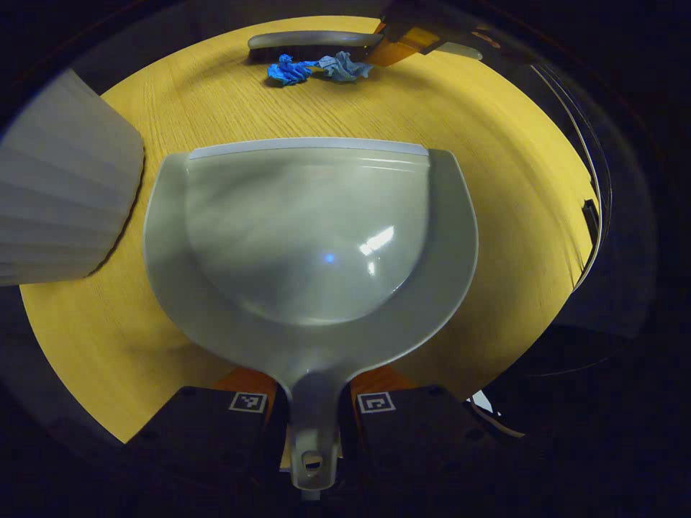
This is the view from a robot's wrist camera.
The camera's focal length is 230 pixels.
For the log: distance between the grey plastic dustpan located at (311,237) and the spot at (240,217)? In metres, please.
=> 0.045
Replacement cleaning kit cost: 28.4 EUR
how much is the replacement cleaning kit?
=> 28.4 EUR
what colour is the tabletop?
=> The tabletop is a yellowish wood colour.
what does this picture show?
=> A wrist-camera view of a gripper holding a dustpan over a wooden table, with some crumpled wads near the far edge.
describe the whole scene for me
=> A gripper is holding a grey dustpan by its handle over a round, yellowish wooden table. Two crumpled blue wads lie at the far side next to a dark brush-like object, and a pale ribbed container stands on the left. The area around the table is mostly dark.
